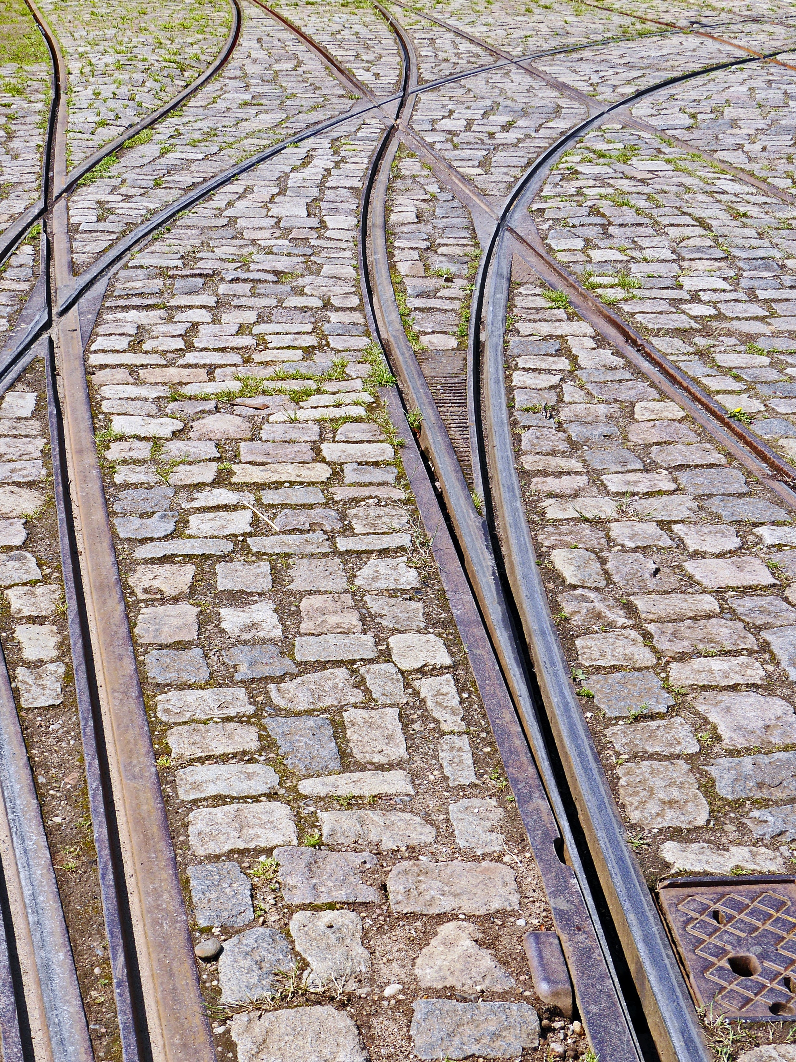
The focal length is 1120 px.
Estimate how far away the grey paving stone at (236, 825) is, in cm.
272.9
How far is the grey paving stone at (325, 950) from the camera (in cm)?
244.5
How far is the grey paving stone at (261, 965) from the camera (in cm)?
239.6
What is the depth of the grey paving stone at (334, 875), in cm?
261.5
